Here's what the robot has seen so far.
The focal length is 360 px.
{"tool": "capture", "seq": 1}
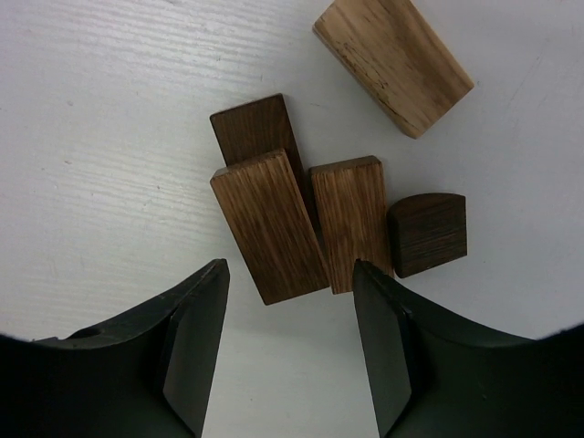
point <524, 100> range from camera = 15.0cm
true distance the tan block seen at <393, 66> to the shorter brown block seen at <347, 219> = 6.2cm
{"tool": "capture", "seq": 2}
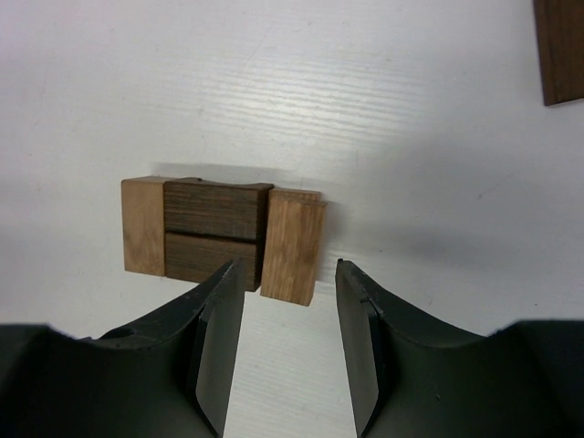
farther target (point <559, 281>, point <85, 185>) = Point <85, 185>
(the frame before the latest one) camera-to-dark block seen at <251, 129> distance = 14.1cm
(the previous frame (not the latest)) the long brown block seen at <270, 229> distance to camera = 14.0cm
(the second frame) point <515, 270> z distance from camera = 20.0cm
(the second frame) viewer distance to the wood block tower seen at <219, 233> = 20.8cm
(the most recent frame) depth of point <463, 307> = 21.1cm
